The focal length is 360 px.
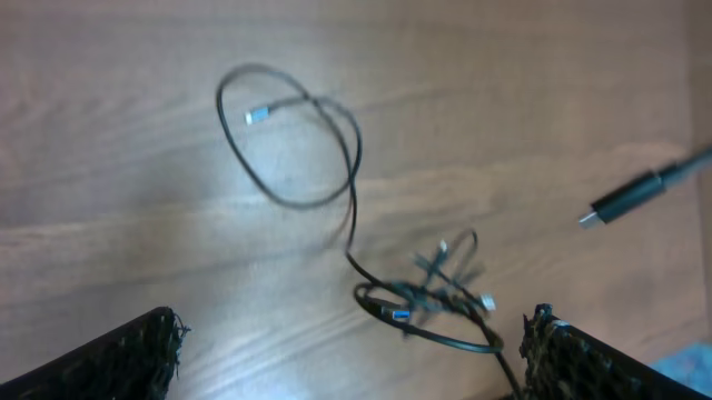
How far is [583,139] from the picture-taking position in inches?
24.78

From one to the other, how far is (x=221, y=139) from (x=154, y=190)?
92 millimetres

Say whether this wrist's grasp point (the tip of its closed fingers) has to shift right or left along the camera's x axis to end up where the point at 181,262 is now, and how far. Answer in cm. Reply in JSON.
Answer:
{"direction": "left", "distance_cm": 19.5}

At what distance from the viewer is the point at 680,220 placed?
73.2 centimetres

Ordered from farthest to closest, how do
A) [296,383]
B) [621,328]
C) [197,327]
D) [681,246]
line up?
[681,246] → [621,328] → [296,383] → [197,327]

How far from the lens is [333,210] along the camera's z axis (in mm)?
465

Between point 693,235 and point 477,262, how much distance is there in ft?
1.829

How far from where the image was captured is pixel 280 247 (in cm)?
44.1

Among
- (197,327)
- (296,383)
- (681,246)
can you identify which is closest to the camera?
(197,327)

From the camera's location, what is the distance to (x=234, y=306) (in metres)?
0.422

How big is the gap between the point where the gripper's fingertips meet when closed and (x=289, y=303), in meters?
0.372

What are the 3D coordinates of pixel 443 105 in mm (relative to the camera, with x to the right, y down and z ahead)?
(125, -139, 524)

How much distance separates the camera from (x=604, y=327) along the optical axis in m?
0.651

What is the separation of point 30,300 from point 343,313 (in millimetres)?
330

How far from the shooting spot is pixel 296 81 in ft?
1.467

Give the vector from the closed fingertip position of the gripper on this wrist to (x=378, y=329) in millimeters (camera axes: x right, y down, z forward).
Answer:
(30, 141, 394)

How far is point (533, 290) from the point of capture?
1.933 feet

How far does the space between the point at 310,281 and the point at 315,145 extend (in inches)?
6.79

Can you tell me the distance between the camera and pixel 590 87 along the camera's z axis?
2.085ft

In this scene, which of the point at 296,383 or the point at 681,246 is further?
the point at 681,246

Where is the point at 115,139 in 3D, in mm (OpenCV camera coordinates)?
(-255, -65, 378)

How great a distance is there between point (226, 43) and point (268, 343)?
0.360m

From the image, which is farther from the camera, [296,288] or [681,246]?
[681,246]

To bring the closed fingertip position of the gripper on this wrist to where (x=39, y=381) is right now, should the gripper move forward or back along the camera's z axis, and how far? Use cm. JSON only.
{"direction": "back", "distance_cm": 3.7}

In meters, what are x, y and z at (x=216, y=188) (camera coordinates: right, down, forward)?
(-0.162, -0.014, 0.414)

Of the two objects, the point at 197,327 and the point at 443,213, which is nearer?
the point at 197,327

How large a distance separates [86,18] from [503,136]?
0.552 meters
